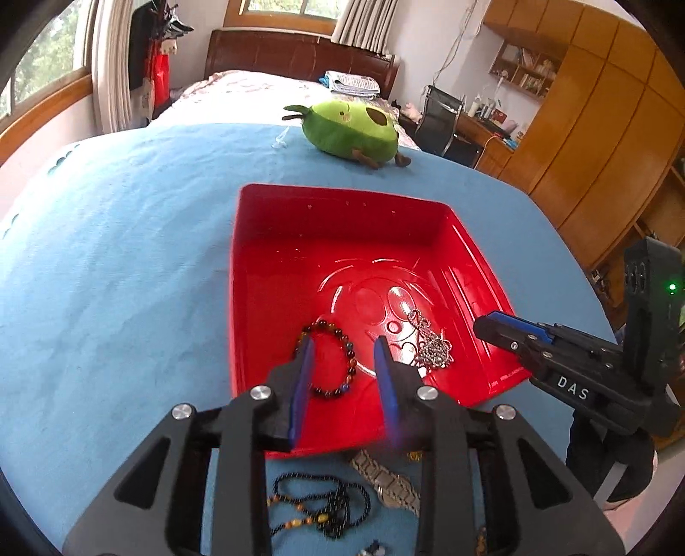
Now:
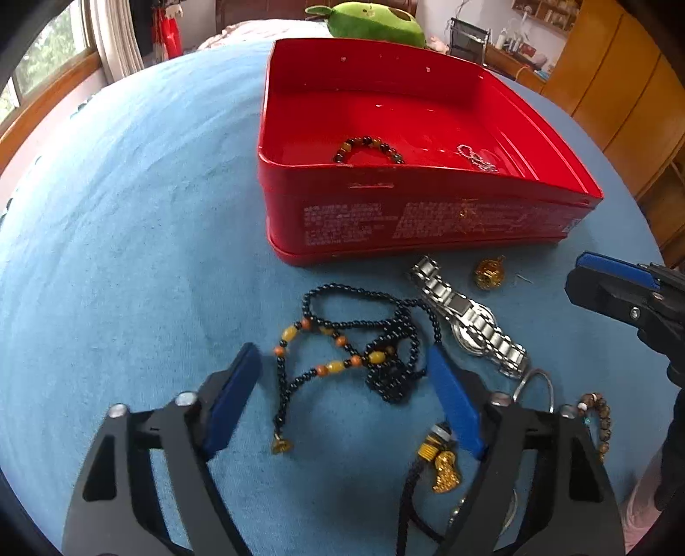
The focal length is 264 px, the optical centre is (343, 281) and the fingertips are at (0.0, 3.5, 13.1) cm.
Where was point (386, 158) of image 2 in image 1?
[338, 345]
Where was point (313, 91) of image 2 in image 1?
[278, 239]
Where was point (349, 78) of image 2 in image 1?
[313, 225]
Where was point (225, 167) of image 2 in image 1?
[197, 351]
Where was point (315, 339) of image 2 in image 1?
[283, 506]
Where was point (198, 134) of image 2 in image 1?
[165, 293]
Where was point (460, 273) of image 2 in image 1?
[390, 453]
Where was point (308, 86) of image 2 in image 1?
[273, 234]
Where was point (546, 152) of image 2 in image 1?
[490, 304]
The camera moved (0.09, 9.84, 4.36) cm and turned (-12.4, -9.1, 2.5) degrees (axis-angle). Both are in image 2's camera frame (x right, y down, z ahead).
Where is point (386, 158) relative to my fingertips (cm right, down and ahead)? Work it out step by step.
In image 1: (338, 345)
Lens distortion: too large to triangulate
Depth ≈ 18.0 cm
Right of the camera ≈ 3.2 cm
Down from the camera ≈ -9.2 cm
Offset = (right, down, depth) - fingertips = (3.2, -9.2, 18.0) - (0.0, 3.5, 13.1) = (3.2, -12.7, 4.9) cm
Between the fingers? no
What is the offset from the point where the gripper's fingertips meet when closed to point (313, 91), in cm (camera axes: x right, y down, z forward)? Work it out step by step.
In image 1: (278, 239)
Lens distortion: too large to triangulate
Depth ≈ 22.5 cm
Right of the camera ≈ -3.1 cm
Down from the camera ≈ -20.2 cm
Offset = (right, down, depth) - fingertips = (-3.1, -20.2, 22.5) - (0.0, 3.5, 13.1) = (-3.1, -23.7, 9.4) cm
Between the fingers? no
